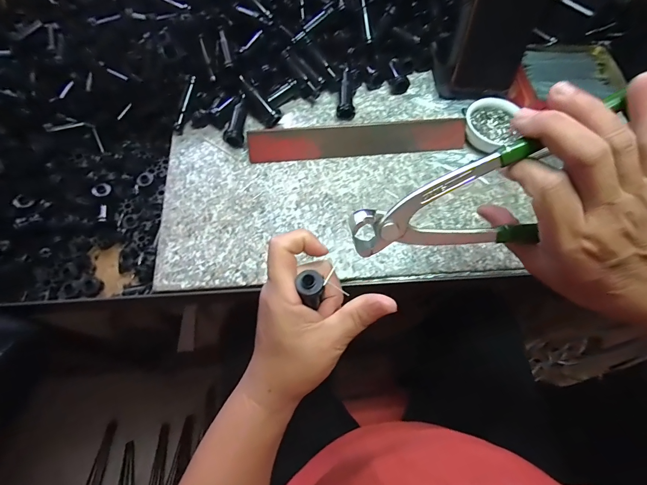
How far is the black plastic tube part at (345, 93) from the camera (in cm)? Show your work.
Endpoints: (346, 67), (346, 120)
True size ≈ 6.8 cm
Apparent size = 120 − 67 = 53 px
Focal length ≈ 340 px
Distance from the camera = focal length × true size ÷ apparent size = 340 × 6.8 ÷ 53 = 43.6 cm
